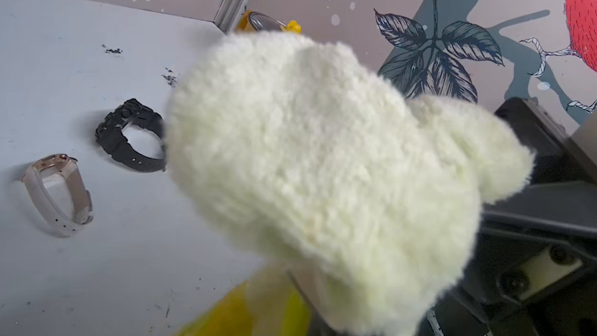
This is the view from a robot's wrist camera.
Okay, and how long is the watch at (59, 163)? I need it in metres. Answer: 0.065 m
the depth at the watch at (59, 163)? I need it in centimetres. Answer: 28.9 cm
